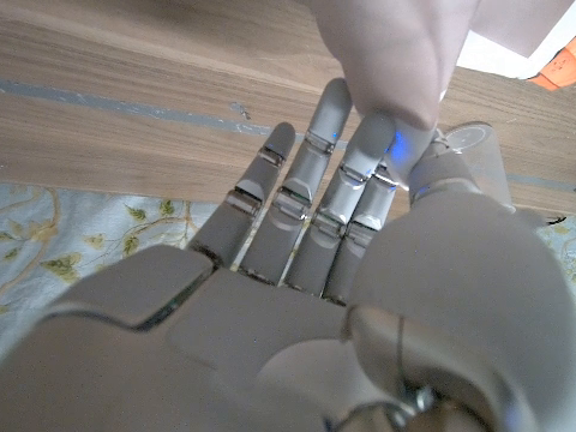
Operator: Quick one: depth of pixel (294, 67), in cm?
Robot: 22.8 centimeters
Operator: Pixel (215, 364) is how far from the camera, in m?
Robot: 0.055 meters
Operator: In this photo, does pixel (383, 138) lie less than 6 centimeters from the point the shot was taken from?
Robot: nope
